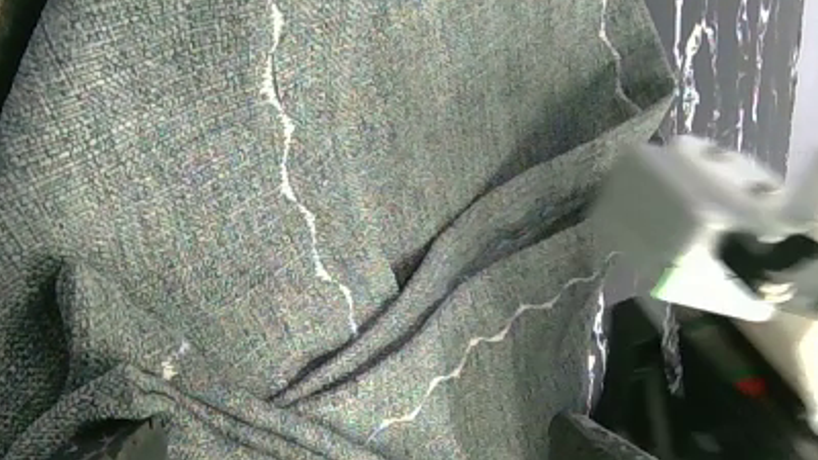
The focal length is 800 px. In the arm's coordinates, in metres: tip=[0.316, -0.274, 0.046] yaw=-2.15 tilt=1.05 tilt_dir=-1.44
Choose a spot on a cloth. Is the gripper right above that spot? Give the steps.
Cloth: at (340, 70)
Where the gripper would land: (237, 393)
Error right in the picture ≈ 0.042 m
Error up in the picture ≈ 0.066 m
Picture right, in the arm's axes = (cos(yaw), sin(yaw)) = (cos(-2.15), sin(-2.15)) = (-0.547, -0.837)
Picture up, in the arm's axes = (-sin(yaw), cos(yaw)) = (0.837, -0.547)
Move = error right × picture right + error up × picture up = 0.042 × (-0.547, -0.837) + 0.066 × (0.837, -0.547) = (0.032, -0.071) m
Target = tip + move = (0.316, -0.274) + (0.032, -0.071) = (0.348, -0.345) m
Length of the move = √(0.032² + (-0.071)²) = 0.078 m
Lined up (within 0.02 m)? 0.078 ≥ 0.02, so no
